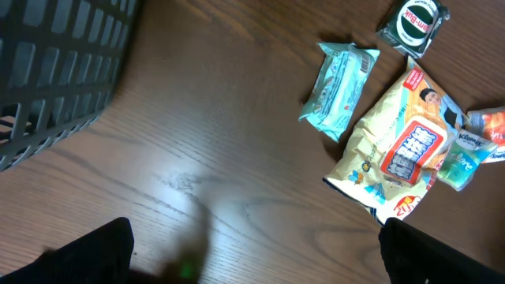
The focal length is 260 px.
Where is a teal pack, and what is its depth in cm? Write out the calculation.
Position in the image: (472, 148)
Edge pixels: (453, 187), (479, 137)
Apparent span = sqrt((479 - 453)**2 + (187 - 137)**2) = 56 px
Real span ~ 7.5 cm
Depth = focal length * real span / apparent span = 260 * 7.5 / 56 = 34.8 cm
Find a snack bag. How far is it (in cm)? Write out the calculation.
Position in the image: (349, 61)
Edge pixels: (314, 126), (351, 43)
Apparent span = sqrt((351 - 314)**2 + (126 - 43)**2) = 91 px
Real span ~ 10.9 cm
Depth = focal length * real span / apparent span = 260 * 10.9 / 91 = 31.1 cm
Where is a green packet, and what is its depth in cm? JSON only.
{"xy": [416, 16], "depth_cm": 30.9}
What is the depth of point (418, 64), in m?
0.346
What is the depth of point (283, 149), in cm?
35.9
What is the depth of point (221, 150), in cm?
35.3
